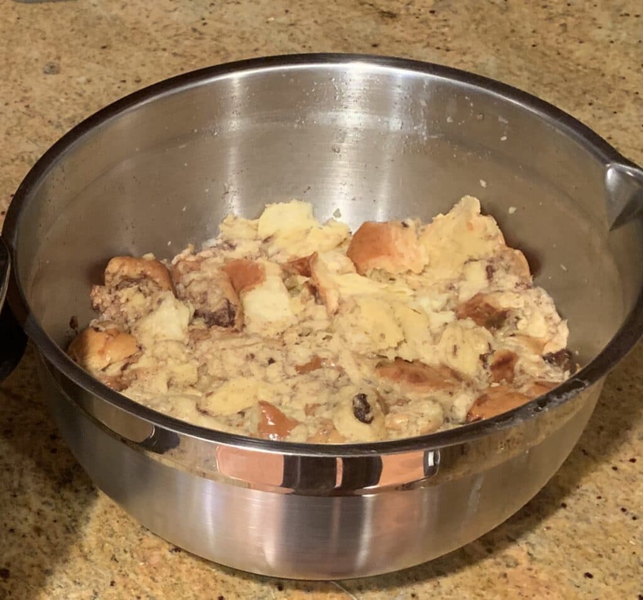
Estimate depth: the golden brown bread crust at (417, 376). Report lengths in centimeters. Answer: That's 56.4 centimetres.
Please tell me how long the cinnamon speckled bread at (331, 327) is. Report lengths in centimeters. Answer: 21.1 centimetres or so.
What's the z-distance of the cinnamon speckled bread at (331, 327) from the camera? Report lengths in centimeters. Answer: Approximately 59.8 centimetres.
Estimate the distance that separates the golden brown bread crust at (417, 376) and the cinnamon speckled bread at (331, 327). Report lengths in centimeters. Answer: Best guess: 5.3 centimetres.
How long is the golden brown bread crust at (417, 376) from one end to the other? Report lengths in centimeters. Answer: Estimated 3.5 centimetres.
